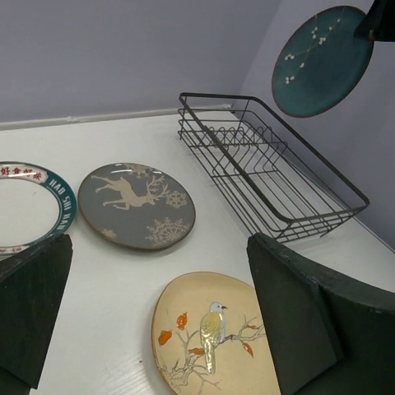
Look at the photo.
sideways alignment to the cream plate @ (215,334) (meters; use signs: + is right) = +0.068
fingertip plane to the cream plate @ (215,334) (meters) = 0.059
